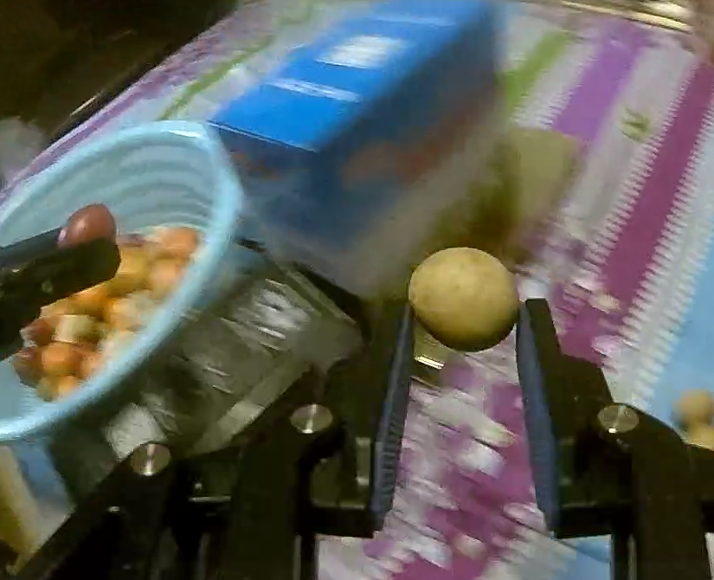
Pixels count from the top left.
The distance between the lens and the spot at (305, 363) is 10.7 in.
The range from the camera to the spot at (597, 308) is 13.2 in.
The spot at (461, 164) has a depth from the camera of 12.4 in.
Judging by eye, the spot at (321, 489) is 3.1 in from the camera.
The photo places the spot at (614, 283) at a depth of 13.5 in.
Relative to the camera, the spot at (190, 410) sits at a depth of 10.4 in.
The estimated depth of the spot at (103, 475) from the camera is 9.7 in.
